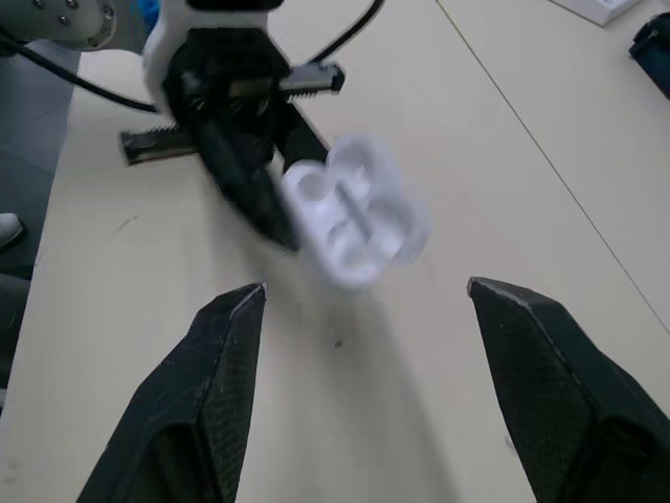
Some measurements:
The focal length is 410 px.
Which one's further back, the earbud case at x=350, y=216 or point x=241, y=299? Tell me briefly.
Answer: The farther one is the earbud case at x=350, y=216.
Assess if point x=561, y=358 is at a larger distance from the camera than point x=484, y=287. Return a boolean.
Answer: false
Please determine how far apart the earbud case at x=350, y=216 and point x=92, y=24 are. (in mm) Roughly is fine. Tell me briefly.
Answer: I'd say 188 mm.
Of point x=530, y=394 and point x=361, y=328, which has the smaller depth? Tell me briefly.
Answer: Point x=530, y=394 is nearer the lens.
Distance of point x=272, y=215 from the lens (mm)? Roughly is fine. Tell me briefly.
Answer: Maybe 147 mm.
